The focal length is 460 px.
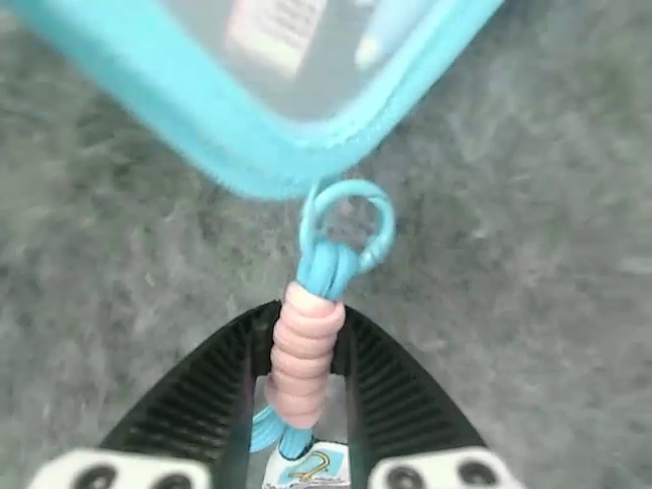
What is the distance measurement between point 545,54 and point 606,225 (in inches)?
2.43

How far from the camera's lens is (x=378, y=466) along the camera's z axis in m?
0.078

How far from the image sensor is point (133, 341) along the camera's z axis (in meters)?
0.162

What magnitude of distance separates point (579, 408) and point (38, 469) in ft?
0.672

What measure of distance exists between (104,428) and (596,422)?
184mm

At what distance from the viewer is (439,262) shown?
0.160 m

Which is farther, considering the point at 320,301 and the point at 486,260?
the point at 486,260

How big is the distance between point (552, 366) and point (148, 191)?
156 mm

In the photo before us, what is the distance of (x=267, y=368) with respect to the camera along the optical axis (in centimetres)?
11.9

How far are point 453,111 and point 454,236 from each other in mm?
41

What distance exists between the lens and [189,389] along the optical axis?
9.4 cm

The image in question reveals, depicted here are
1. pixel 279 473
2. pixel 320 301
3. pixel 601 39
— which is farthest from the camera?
pixel 279 473

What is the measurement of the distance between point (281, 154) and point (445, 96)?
7.3 centimetres

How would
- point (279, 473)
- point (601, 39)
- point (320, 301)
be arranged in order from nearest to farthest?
1. point (320, 301)
2. point (601, 39)
3. point (279, 473)

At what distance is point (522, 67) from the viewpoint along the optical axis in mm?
146

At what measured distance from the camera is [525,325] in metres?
0.166

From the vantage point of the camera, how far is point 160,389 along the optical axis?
0.092 metres

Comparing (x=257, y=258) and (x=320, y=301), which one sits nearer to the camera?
(x=320, y=301)

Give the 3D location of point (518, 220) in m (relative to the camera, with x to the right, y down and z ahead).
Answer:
(0.062, -0.008, 0.158)

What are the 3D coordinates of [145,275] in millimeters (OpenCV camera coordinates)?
(-65, 10, 157)

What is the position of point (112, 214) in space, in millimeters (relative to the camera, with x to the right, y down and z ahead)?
(-74, -10, 152)

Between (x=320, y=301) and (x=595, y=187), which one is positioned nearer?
(x=320, y=301)

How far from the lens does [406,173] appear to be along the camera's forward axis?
15.3 cm
